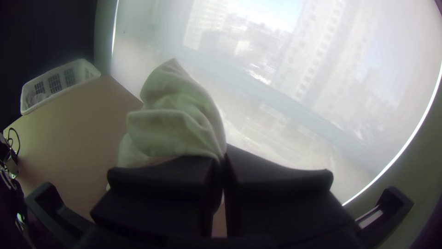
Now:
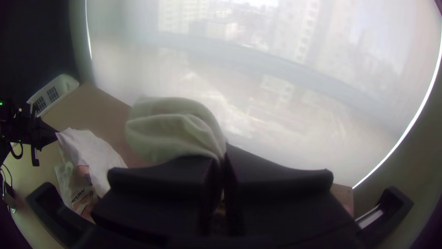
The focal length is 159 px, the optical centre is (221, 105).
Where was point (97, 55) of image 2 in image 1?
[120, 50]
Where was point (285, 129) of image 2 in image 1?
[275, 154]
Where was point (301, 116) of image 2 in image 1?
[290, 146]
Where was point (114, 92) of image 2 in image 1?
[129, 89]
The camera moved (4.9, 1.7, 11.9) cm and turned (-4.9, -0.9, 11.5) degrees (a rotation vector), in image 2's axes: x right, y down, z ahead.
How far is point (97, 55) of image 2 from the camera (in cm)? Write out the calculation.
In image 1: (120, 50)
Lens distortion: too large to triangulate
Depth ≈ 76.9 cm
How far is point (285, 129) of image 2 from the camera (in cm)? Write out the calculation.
In image 1: (275, 154)
Lens distortion: too large to triangulate
Depth ≈ 55.8 cm
